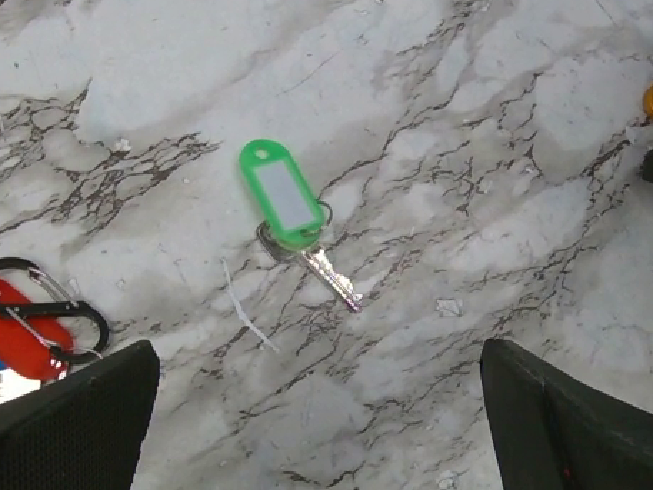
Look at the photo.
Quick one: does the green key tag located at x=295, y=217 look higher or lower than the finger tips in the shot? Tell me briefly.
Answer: The green key tag located at x=295, y=217 is higher in the shot.
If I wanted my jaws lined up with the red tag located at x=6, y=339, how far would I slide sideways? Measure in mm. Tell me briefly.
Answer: Around 113 mm left.
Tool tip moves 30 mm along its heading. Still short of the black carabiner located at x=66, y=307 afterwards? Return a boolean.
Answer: true
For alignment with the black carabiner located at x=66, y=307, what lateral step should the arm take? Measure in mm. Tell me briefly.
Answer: Roughly 96 mm left.
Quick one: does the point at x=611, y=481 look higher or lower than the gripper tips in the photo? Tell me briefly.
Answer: The point at x=611, y=481 is lower in the photo.
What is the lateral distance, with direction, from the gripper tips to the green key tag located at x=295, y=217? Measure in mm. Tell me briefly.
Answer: Just about 12 mm left.
